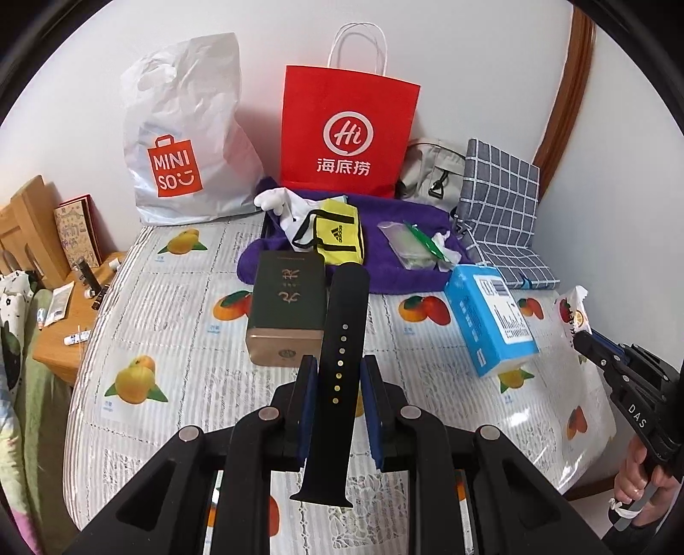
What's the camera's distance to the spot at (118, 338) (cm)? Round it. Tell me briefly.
The distance between the lens and the spot at (118, 338) is 25 centimetres.
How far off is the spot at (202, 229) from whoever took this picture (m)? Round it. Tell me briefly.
The spot at (202, 229) sits 0.40 metres from the camera.
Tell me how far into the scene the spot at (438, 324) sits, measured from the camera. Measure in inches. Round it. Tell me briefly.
The spot at (438, 324) lies at roughly 14 inches from the camera.
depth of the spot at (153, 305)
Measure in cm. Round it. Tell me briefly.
The camera sees the spot at (153, 305) at a depth of 30 centimetres.
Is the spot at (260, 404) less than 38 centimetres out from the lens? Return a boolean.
true
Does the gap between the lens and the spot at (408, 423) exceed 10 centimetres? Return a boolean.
false
